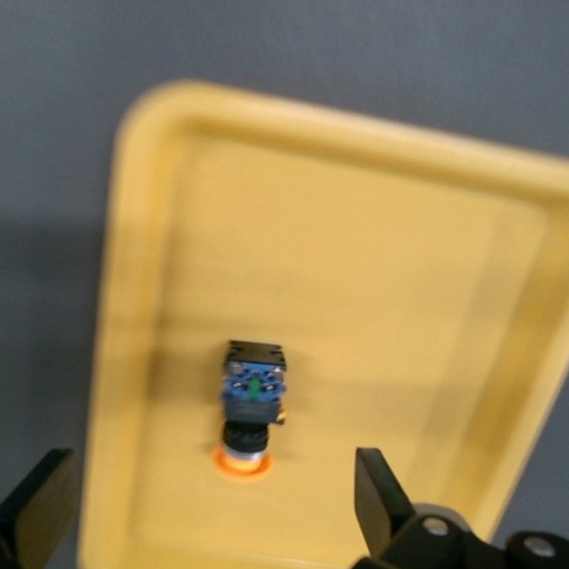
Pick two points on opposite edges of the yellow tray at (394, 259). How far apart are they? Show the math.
True span ≈ 26.6 cm
Opposite edges: (98, 332), (564, 374)
Apparent span = √((564 − 98)² + (374 − 332)²) = 468 px
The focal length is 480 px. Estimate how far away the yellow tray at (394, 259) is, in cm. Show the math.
Distance from the camera = focal length × true span ÷ apparent span = 480 × 26.6 ÷ 468 = 27.3 cm
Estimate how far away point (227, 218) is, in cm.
26.2
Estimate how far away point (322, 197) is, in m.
0.260
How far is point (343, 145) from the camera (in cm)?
23.8
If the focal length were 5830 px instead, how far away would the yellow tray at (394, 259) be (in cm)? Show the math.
Distance from the camera = focal length × true span ÷ apparent span = 5830 × 26.6 ÷ 468 = 331.4 cm
